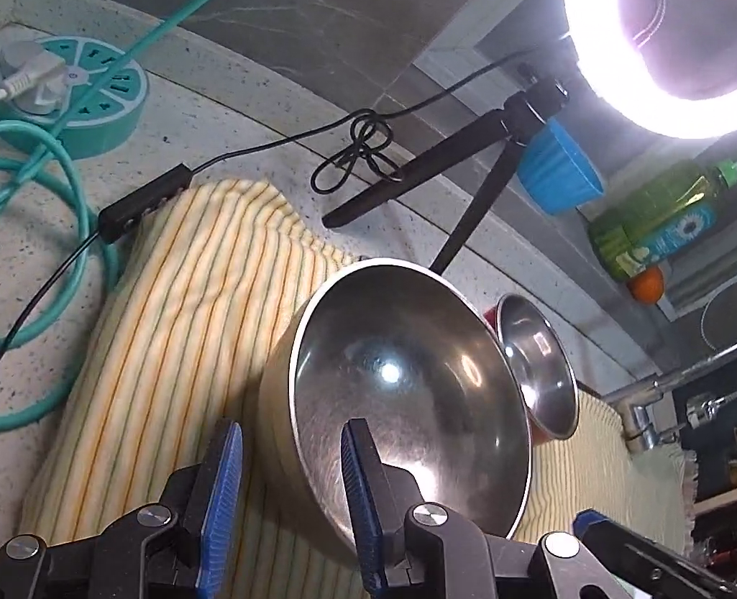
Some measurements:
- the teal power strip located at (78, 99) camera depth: 20 centimeters
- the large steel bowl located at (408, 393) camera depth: 21 centimeters
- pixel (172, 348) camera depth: 19 centimeters
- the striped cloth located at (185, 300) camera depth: 20 centimeters
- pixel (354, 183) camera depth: 41 centimeters
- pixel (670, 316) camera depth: 78 centimeters
